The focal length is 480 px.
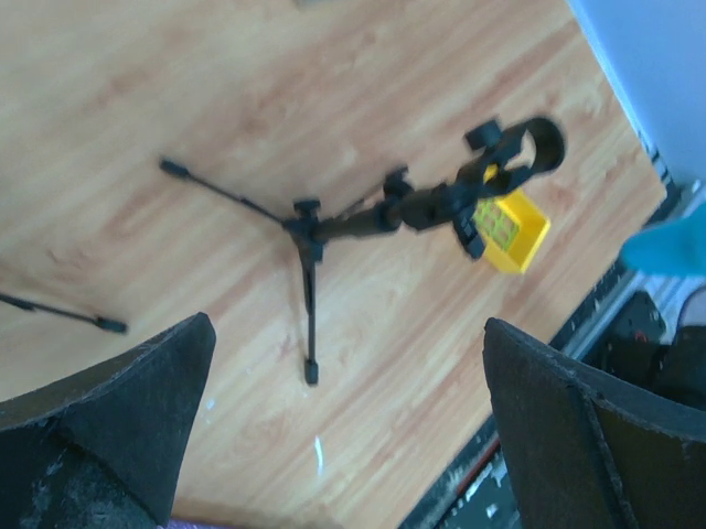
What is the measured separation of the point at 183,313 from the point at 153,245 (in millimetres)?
57

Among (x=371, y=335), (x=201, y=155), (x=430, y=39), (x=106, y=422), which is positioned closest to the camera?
(x=106, y=422)

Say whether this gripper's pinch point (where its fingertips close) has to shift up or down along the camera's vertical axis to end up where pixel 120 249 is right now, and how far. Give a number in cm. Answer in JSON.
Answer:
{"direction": "up", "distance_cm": 3.0}

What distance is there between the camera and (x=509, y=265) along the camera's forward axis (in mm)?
476

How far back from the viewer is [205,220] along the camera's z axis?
37.9 centimetres

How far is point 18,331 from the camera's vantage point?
32.3cm

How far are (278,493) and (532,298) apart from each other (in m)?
0.33

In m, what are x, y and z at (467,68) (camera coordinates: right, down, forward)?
(0.118, -0.202, 0.494)

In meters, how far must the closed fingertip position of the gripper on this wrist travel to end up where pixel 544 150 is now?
0.14

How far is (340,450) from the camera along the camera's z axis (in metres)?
0.42

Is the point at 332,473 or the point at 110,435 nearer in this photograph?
the point at 110,435

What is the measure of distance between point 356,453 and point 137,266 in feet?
0.81

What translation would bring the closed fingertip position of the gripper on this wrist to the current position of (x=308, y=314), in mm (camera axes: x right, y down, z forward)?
(-35, 23, 248)

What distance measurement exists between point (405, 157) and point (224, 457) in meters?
0.31

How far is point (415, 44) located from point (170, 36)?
0.23 m

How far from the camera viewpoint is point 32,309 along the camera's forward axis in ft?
0.98

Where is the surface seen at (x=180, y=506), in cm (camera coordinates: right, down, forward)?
(-13.4, 18.7, 36.4)

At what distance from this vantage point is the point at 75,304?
1.111 ft

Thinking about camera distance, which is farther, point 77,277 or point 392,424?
point 392,424

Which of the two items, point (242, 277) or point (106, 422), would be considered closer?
point (106, 422)

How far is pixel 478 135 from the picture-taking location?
22.2 cm

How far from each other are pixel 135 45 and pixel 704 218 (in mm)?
379

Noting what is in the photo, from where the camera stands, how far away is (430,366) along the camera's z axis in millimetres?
465

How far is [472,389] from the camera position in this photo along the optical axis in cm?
48.5

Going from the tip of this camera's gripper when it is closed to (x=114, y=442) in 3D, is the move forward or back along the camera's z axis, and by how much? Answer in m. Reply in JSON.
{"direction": "back", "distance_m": 0.063}

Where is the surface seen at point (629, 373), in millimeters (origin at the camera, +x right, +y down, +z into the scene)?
(299, 117, 513)

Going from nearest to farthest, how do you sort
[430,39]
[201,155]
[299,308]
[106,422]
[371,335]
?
[106,422]
[201,155]
[299,308]
[371,335]
[430,39]
